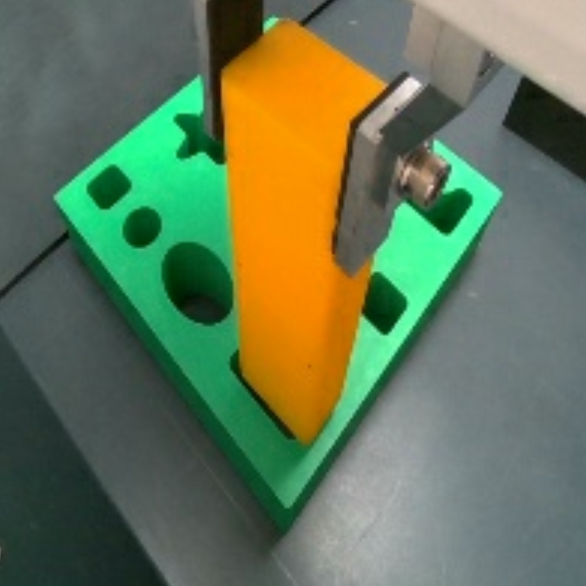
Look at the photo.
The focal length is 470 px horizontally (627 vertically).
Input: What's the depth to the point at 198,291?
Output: Roughly 350 mm.
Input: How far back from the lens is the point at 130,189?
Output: Roughly 348 mm.
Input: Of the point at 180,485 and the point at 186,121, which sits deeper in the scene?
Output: The point at 186,121.
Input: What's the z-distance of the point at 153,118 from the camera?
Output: Roughly 356 mm.
